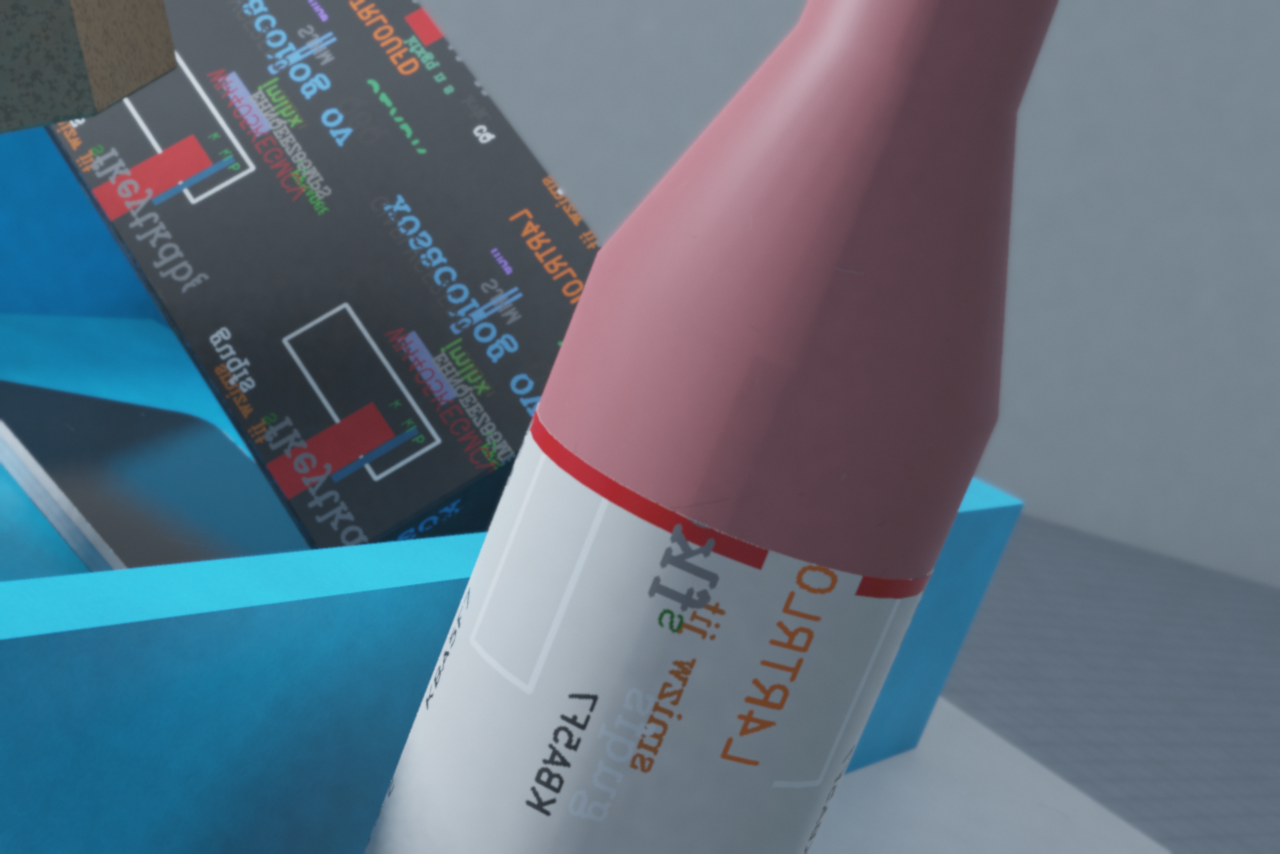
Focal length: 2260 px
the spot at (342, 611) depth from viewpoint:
338 mm
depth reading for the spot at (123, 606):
299 mm
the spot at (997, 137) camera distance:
296 mm
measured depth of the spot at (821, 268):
286 mm
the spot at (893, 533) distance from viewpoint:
296 mm
